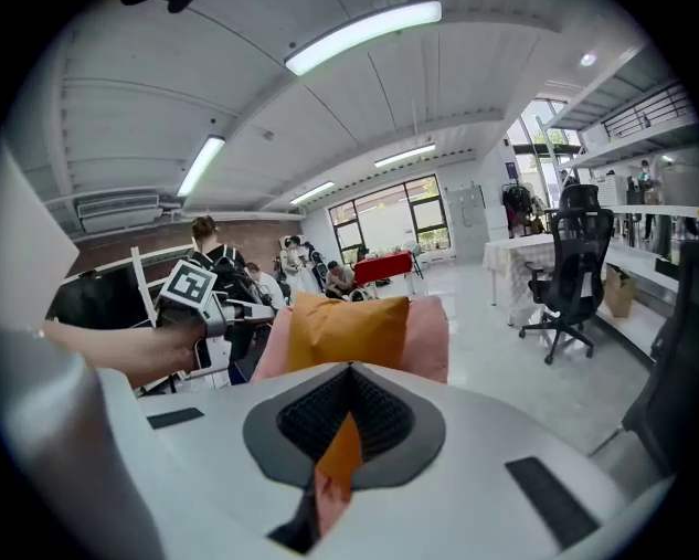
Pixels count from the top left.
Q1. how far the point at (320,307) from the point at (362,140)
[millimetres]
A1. Roughly 3184 mm.

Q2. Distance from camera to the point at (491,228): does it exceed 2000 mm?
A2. Yep.

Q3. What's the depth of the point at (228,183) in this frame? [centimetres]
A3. Roughly 243.7 cm.

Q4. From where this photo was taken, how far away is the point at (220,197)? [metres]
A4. Roughly 2.674 m.

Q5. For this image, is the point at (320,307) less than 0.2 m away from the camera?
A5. Nope.

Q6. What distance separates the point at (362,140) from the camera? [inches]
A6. Roughly 94.4 in.

